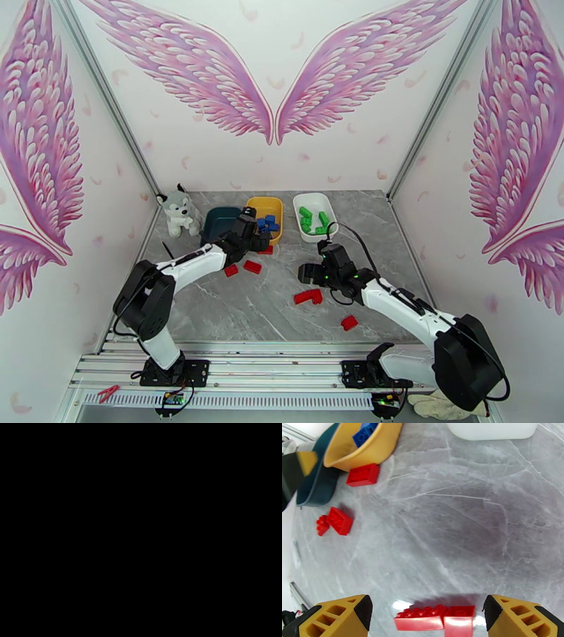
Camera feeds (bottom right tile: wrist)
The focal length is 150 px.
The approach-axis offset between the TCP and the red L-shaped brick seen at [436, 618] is 0.9 in.
